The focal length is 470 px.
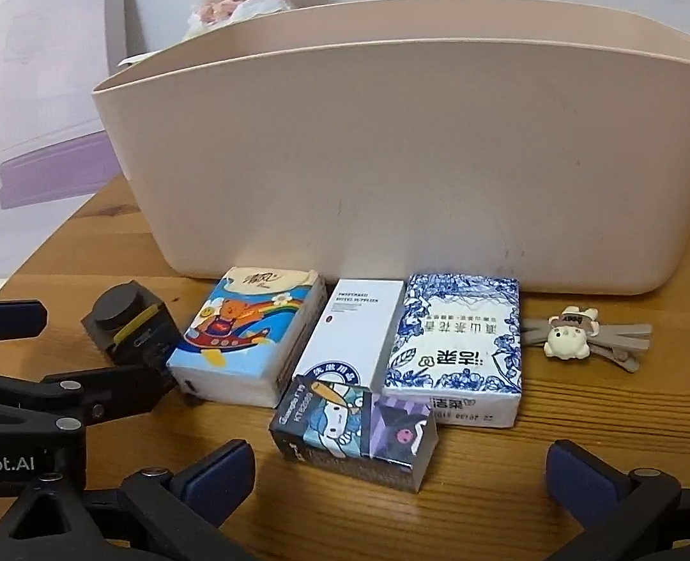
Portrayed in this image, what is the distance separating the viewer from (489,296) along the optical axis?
184mm

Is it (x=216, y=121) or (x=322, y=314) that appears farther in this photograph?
(x=322, y=314)

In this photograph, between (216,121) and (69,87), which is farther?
(69,87)

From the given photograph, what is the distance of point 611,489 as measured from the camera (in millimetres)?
85

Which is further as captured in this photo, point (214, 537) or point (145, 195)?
point (145, 195)

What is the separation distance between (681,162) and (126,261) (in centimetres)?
31.8

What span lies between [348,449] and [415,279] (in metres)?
0.09

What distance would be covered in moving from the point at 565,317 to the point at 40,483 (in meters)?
0.19

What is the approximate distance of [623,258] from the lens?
0.593 feet

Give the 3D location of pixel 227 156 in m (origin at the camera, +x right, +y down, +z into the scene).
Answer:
(-0.048, -0.051, 0.189)

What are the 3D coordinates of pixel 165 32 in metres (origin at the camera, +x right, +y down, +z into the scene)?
(-0.272, -0.371, 0.608)

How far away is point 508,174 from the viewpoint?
166mm

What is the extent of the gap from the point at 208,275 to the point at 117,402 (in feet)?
0.37

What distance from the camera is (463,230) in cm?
18.9

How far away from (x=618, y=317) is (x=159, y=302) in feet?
0.66

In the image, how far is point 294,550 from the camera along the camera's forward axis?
0.14 metres

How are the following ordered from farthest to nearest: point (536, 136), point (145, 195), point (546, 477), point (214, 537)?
1. point (145, 195)
2. point (536, 136)
3. point (546, 477)
4. point (214, 537)

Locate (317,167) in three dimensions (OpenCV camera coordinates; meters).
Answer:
(-0.011, -0.044, 0.182)

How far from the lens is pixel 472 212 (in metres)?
0.18

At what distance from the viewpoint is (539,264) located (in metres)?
0.19

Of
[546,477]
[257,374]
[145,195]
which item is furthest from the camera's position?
[145,195]

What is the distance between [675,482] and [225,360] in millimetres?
155

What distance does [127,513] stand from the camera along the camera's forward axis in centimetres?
7.8
